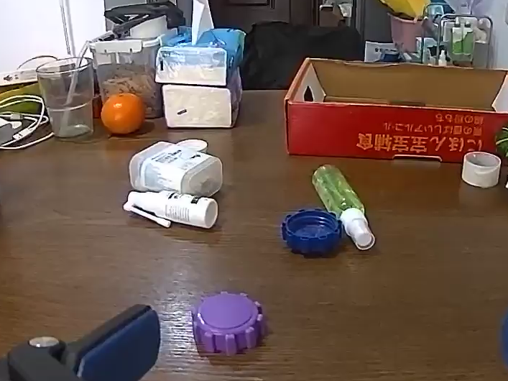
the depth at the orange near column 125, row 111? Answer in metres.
0.704 metres or so.
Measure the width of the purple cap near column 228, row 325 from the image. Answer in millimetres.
It measures about 52 millimetres.
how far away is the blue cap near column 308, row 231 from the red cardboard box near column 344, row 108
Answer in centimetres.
~19.4 centimetres
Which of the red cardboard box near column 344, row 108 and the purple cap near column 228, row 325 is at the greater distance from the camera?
The more distant is the red cardboard box.
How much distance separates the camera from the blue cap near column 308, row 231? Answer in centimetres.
It's about 49.2 centimetres away.
